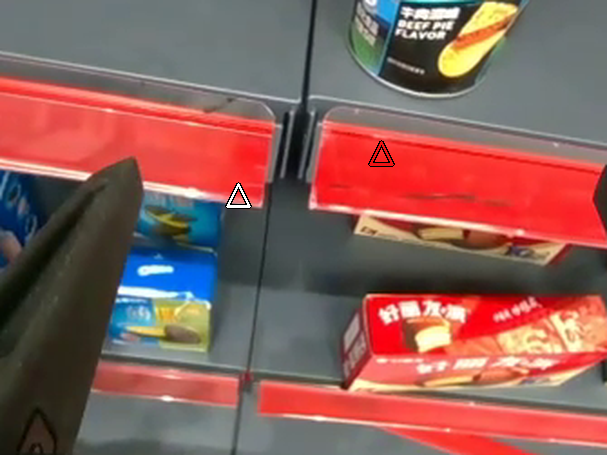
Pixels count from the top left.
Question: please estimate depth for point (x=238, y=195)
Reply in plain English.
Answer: In camera coordinates, point (x=238, y=195) has a depth of 25.9 centimetres.

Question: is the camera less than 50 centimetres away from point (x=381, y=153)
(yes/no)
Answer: Yes.

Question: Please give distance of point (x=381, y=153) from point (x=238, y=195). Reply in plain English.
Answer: Point (x=381, y=153) and point (x=238, y=195) sit about 6.4 centimetres from each other.

